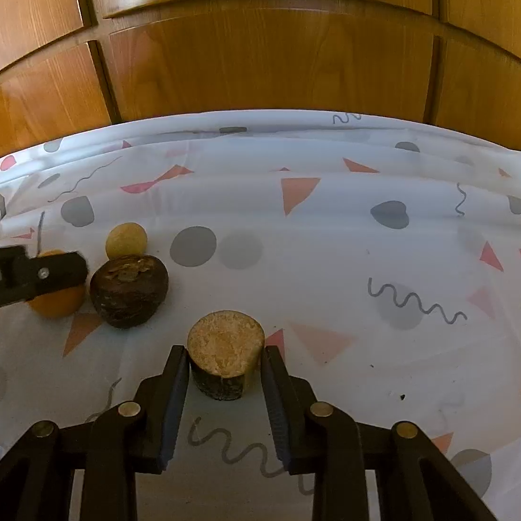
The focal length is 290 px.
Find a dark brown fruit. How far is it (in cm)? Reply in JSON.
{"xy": [129, 288], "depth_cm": 14.2}
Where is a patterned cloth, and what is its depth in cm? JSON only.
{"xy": [429, 273], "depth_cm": 15.0}
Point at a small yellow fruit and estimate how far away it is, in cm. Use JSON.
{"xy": [126, 239], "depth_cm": 17.2}
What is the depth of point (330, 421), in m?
0.070
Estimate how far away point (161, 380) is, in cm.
9.3
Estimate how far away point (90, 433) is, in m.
0.070
